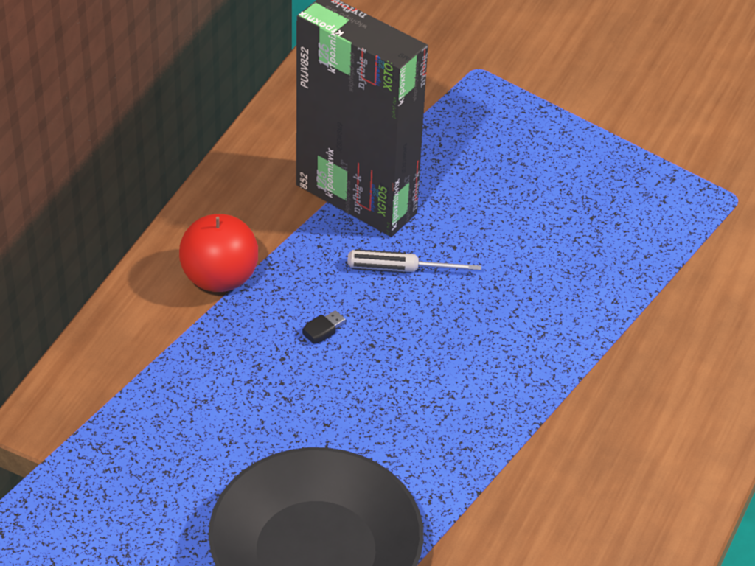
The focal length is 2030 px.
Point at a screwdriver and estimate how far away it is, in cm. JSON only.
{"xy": [394, 261], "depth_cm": 158.6}
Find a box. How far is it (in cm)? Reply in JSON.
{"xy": [359, 113], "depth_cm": 155.2}
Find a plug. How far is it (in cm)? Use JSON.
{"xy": [322, 326], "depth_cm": 154.2}
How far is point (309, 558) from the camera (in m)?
1.402
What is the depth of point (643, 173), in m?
1.682
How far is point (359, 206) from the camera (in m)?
1.623
